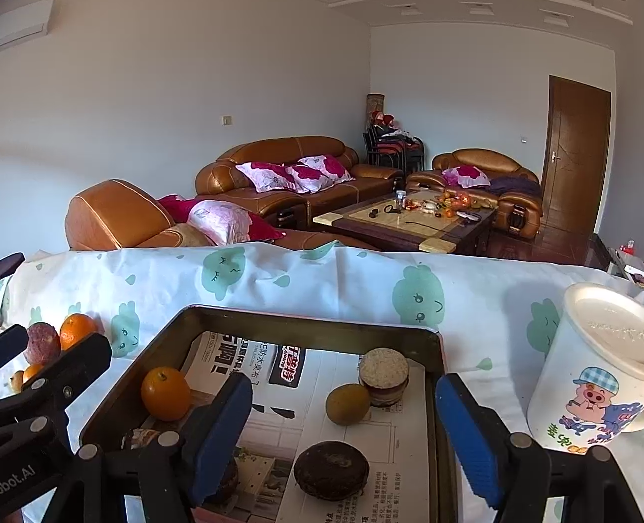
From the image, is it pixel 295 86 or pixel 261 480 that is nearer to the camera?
pixel 261 480

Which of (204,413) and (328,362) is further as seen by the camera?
(328,362)

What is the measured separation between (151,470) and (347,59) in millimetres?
4661

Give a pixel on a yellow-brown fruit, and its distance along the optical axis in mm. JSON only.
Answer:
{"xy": [348, 404], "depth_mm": 172}

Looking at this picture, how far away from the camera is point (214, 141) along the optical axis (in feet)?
8.484

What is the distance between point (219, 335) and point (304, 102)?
3644 millimetres

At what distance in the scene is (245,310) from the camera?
227 millimetres

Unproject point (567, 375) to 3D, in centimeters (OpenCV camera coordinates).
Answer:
(13.9, 6.0, 12.2)

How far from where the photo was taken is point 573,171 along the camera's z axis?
287.7cm

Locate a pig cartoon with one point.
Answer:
(603, 372)

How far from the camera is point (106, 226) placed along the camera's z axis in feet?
3.267

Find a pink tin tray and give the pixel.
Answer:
(436, 352)

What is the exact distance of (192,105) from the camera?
2.287 metres

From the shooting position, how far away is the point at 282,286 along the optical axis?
255mm

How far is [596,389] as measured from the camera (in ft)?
0.331

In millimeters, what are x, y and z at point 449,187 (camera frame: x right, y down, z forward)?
(1368, -829, 3053)

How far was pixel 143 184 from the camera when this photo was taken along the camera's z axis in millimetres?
2149

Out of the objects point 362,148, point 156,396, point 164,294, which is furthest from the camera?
point 362,148

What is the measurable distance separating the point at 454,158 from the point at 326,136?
165.6cm

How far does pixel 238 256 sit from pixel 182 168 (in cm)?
254.3
